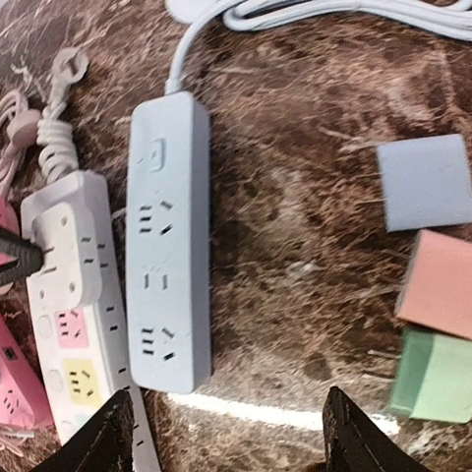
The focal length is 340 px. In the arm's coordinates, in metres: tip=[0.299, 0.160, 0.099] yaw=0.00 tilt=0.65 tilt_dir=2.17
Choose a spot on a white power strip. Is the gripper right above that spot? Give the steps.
White power strip: pixel (169, 161)
Where the gripper would land: (294, 343)
Error right in the image ≈ -0.062 m
Error up in the image ≈ 0.100 m
Image right, in the arm's axes = (cos(yaw), sin(yaw)) = (cos(0.00), sin(0.00)) = (1.000, 0.000)
Image up, in the arm's axes = (-sin(yaw), cos(yaw)) = (0.000, 1.000)
Move = error right · image right + error up · image up = -0.062 · (1.000, 0.000) + 0.100 · (0.000, 1.000) = (-0.062, 0.100) m
Goal = tip + move = (0.299, 0.160) + (-0.062, 0.100) = (0.237, 0.260) m
Distance to move = √((-0.062)² + 0.100²) = 0.118 m
Lined up (within 0.02 m)? 0.118 ≥ 0.02, so no
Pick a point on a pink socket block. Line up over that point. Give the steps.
Pink socket block: pixel (453, 274)
Where the gripper would land: (294, 343)
Error right in the image ≈ 0.078 m
Error up in the image ≈ 0.037 m
Image right, in the arm's axes = (cos(yaw), sin(yaw)) = (cos(0.00), sin(0.00)) = (1.000, 0.000)
Image up, in the arm's axes = (-sin(yaw), cos(yaw)) = (0.000, 1.000)
Move = error right · image right + error up · image up = 0.078 · (1.000, 0.000) + 0.037 · (0.000, 1.000) = (0.078, 0.037) m
Goal = tip + move = (0.299, 0.160) + (0.078, 0.037) = (0.377, 0.197) m
Distance to move = √(0.078² + 0.037²) = 0.086 m
Lined up already (within 0.02 m)? 0.086 ≥ 0.02, so no
